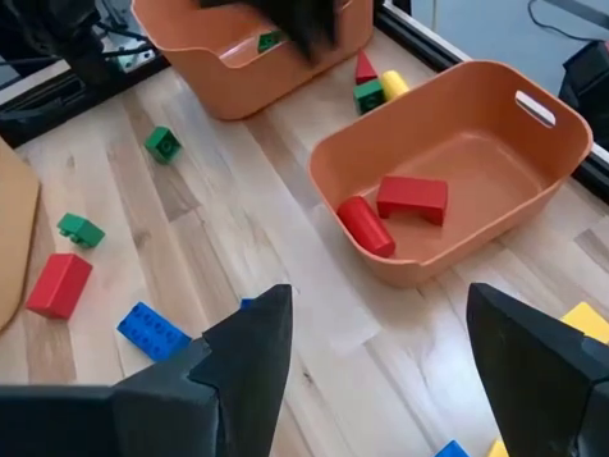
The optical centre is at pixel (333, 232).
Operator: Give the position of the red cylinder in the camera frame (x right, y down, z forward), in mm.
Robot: (17, -16, 377)
